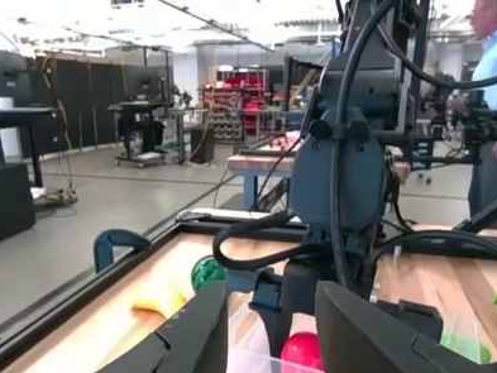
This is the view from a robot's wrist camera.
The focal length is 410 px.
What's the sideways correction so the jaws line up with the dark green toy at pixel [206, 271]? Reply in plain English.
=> The left/right gap between the gripper fingers and the dark green toy at pixel [206, 271] measures 2.3 in left.
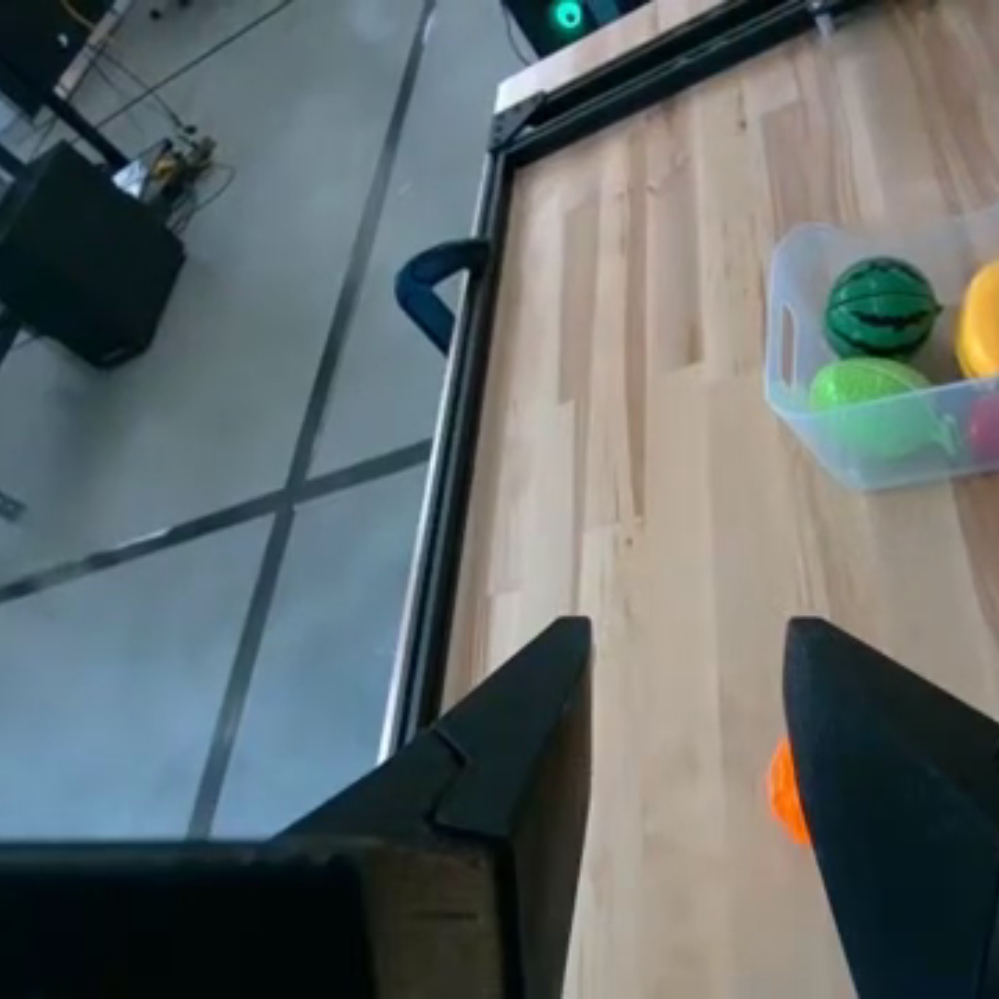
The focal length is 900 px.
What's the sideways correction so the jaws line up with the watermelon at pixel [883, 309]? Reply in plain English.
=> The left/right gap between the gripper fingers and the watermelon at pixel [883, 309] measures 5.1 in right.
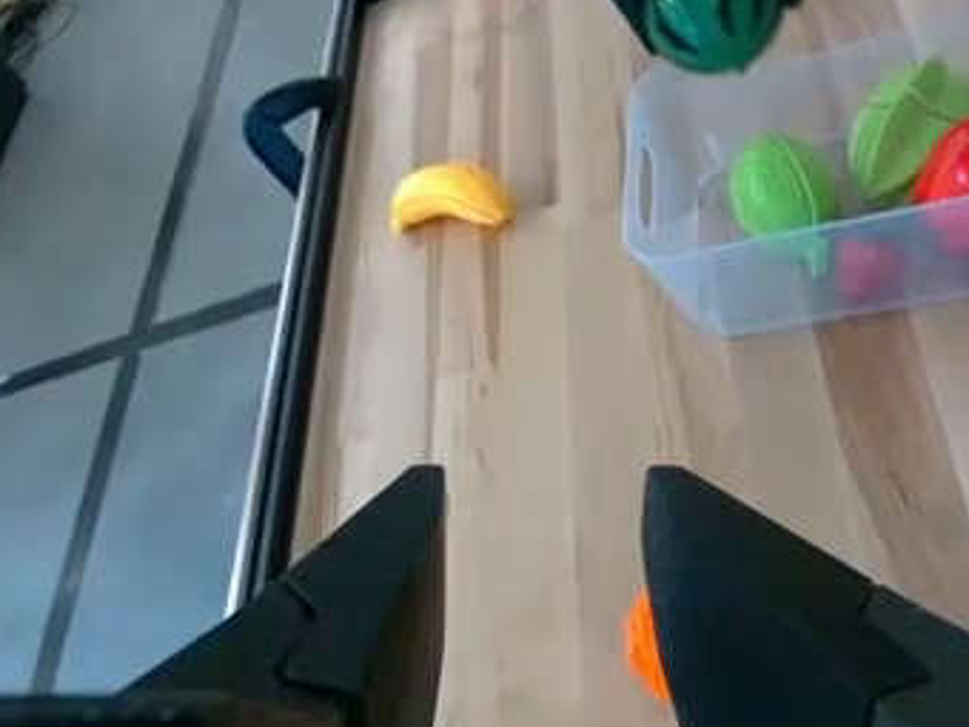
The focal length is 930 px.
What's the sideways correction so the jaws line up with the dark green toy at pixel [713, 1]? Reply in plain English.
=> The left/right gap between the gripper fingers and the dark green toy at pixel [713, 1] measures 3.6 in right.
